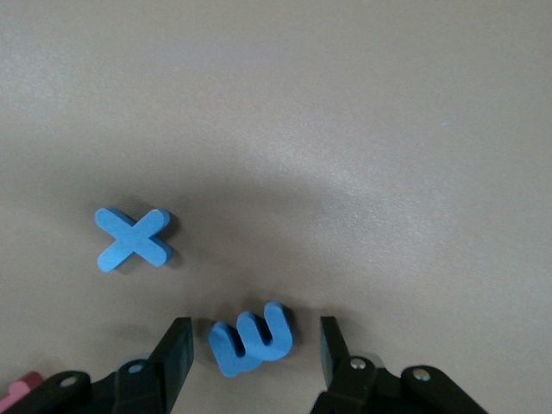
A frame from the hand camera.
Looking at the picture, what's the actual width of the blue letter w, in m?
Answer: roughly 0.024 metres
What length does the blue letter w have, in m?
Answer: roughly 0.037 metres
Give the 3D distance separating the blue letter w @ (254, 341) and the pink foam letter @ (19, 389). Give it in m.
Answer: roughly 0.109 metres
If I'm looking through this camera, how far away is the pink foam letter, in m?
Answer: roughly 0.151 metres
